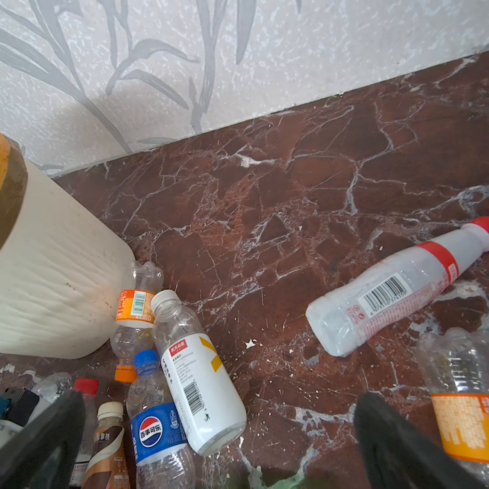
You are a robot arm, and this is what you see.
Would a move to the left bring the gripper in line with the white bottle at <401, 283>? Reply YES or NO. NO.
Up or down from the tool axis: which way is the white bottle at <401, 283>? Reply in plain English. For pointing at the white bottle at <401, 283>, the required vertical shift in the end effector's frame is down.
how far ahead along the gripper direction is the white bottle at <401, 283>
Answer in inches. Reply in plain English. The gripper's remaining advance to be level with the white bottle at <401, 283> is 6.2 inches.
